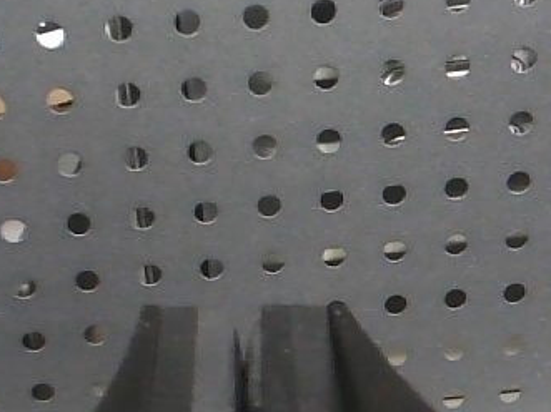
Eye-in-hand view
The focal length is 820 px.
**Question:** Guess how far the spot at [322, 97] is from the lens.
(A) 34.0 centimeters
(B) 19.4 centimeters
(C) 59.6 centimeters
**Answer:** (B)

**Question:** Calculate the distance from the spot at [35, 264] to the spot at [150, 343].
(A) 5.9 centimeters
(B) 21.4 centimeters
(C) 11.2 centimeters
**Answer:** (C)

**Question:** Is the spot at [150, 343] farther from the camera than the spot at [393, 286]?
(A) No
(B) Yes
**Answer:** (A)

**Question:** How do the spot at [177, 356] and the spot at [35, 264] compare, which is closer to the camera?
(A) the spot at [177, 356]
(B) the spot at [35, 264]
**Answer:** (A)

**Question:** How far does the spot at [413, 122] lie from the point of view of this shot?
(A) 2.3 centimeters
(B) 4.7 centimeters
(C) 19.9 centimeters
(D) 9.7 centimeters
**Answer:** (C)

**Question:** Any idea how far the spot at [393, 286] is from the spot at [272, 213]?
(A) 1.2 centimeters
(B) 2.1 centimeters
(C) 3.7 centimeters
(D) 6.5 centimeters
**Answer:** (C)

